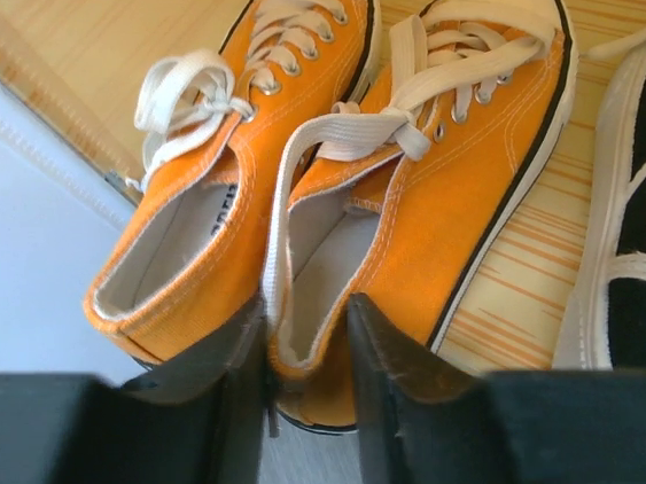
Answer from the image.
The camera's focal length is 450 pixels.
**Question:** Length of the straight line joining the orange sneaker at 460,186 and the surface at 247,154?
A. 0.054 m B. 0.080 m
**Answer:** B

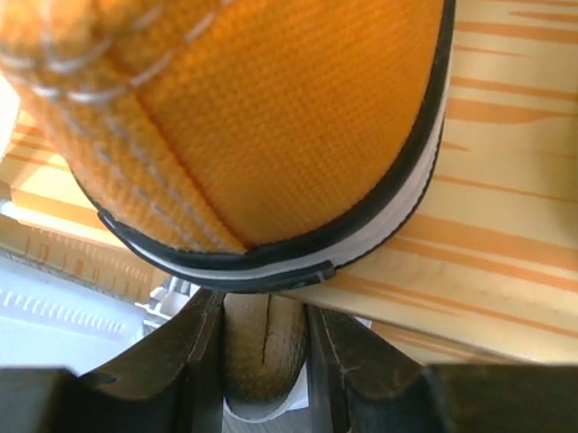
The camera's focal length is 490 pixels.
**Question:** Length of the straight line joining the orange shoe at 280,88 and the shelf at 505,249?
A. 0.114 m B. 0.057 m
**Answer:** B

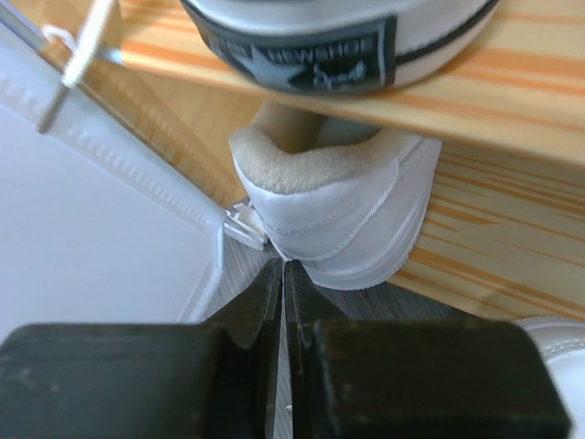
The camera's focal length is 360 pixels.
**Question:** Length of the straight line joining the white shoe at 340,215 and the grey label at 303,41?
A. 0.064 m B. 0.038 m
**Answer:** A

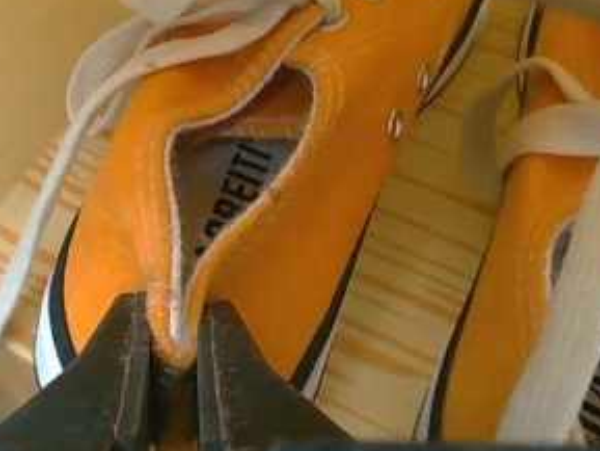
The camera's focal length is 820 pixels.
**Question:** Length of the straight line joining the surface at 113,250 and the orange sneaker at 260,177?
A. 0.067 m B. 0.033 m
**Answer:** B

